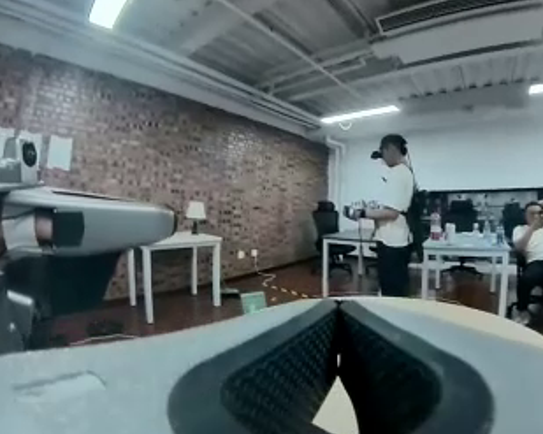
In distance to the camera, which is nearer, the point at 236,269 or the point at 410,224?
the point at 410,224

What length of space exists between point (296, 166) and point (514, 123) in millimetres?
3710

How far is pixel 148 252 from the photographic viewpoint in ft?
7.854

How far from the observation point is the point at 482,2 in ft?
3.663

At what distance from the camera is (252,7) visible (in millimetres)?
1725

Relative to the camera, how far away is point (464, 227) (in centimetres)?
357.9

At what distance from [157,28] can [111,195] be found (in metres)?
1.794

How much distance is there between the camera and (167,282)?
308.9cm

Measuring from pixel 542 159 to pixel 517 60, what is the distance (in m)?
1.640

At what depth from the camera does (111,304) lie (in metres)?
2.606

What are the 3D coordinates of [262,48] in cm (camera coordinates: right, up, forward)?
(-18.2, 188.9, 267.1)

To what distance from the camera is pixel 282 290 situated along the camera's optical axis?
341.6 cm

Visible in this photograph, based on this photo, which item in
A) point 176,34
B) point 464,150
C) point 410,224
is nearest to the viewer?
point 410,224

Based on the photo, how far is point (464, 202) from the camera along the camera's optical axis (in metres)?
3.550

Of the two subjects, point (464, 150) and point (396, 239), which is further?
point (464, 150)

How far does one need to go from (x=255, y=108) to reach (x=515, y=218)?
440.6cm

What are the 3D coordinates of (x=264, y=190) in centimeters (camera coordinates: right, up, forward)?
(-11.3, 39.2, 405.6)

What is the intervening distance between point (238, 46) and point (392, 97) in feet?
8.942

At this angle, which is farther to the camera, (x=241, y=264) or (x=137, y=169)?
(x=241, y=264)

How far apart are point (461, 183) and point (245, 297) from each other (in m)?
3.665

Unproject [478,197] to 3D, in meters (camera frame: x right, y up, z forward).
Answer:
(3.270, 0.196, 3.395)

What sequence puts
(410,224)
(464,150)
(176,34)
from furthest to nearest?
(464,150) → (176,34) → (410,224)

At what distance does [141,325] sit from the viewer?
7.562 feet
